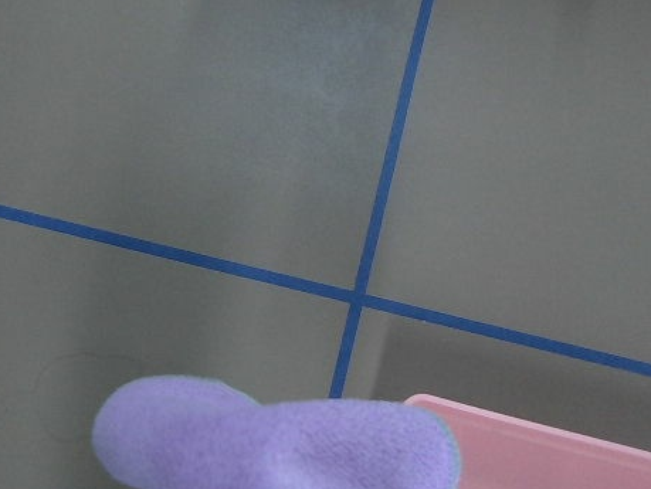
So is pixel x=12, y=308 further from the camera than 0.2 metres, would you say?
yes
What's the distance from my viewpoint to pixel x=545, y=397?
0.535 metres
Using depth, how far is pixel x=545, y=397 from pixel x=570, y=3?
0.347 metres
